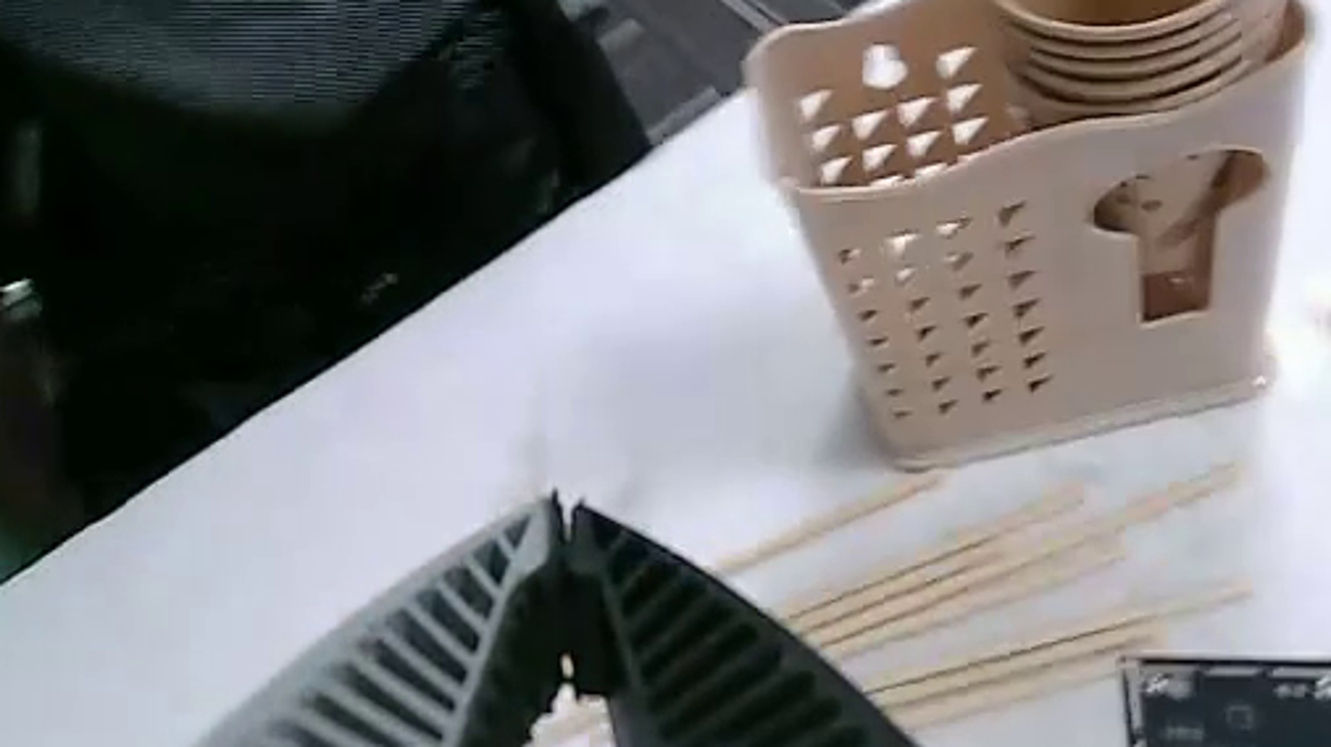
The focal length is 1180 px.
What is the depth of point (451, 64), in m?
0.875
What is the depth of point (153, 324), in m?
0.930
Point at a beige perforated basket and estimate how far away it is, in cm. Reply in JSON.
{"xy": [1003, 324], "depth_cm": 37.8}
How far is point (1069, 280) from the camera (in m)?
0.362
